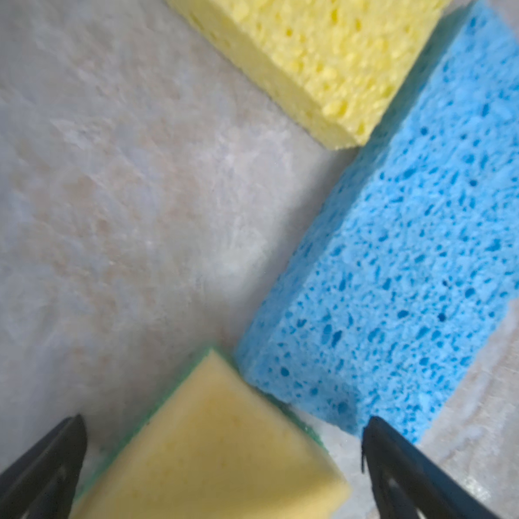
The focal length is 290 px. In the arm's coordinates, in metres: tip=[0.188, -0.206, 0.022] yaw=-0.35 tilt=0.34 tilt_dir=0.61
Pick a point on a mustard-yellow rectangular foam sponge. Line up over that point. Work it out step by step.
Mustard-yellow rectangular foam sponge: at (204, 463)
Where the gripper would land: (223, 428)
Error right in the picture ~ -0.008 m
Error up in the picture ~ -0.003 m
Picture right, in the arm's axes = (cos(yaw), sin(yaw)) = (cos(-0.35), sin(-0.35)) = (0.939, -0.343)
Picture up, in the arm's axes = (-sin(yaw), cos(yaw)) = (0.343, 0.939)
Move = error right * picture right + error up * picture up = -0.008 * (0.939, -0.343) + (-0.003) * (0.343, 0.939) = (-0.009, 0.000) m
Goal = tip + move = (0.188, -0.206) + (-0.009, 0.000) = (0.179, -0.206) m
Distance to move = sqrt((-0.009)**2 + 0.000**2) = 0.009 m
Lined up before the move (within 0.02 m)? 0.009 < 0.02, so yes
